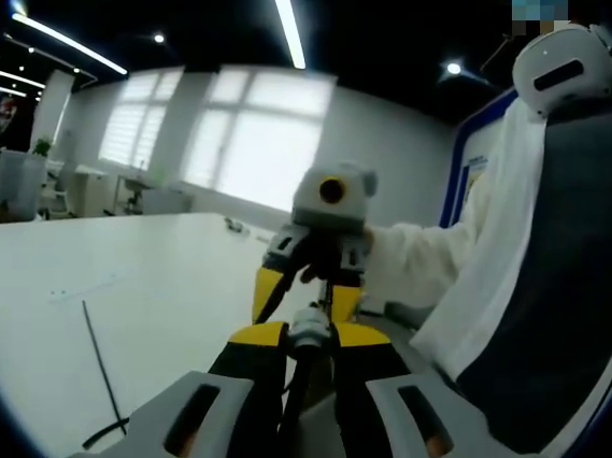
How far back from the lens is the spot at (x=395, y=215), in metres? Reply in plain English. The camera is separated from the spot at (x=395, y=215) by 2.433 metres.
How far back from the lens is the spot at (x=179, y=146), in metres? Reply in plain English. The camera is separated from the spot at (x=179, y=146) by 2.512 metres.
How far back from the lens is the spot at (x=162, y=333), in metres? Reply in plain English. The camera is separated from the spot at (x=162, y=333) by 0.393 metres.
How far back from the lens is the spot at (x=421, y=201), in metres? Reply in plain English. The camera is separated from the spot at (x=421, y=201) by 2.396 metres.
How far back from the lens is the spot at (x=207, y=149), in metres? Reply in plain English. The camera is separated from the spot at (x=207, y=149) by 2.497 metres.
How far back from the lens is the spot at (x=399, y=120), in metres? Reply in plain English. The camera is separated from the spot at (x=399, y=120) by 2.318 metres.
